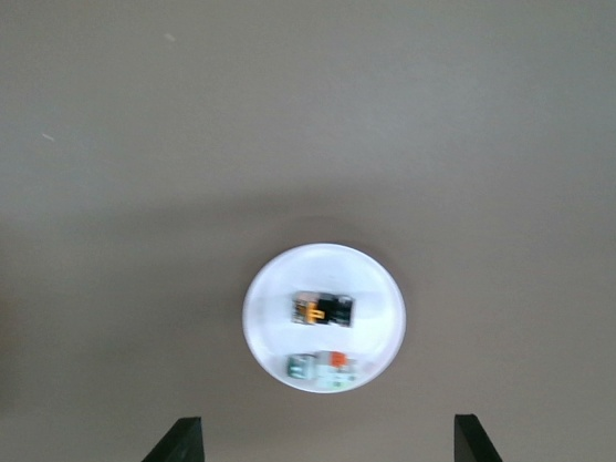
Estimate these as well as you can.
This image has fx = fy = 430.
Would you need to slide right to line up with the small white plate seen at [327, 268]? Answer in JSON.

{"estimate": false}

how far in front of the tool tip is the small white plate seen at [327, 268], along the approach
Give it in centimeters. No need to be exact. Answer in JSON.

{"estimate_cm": 34}

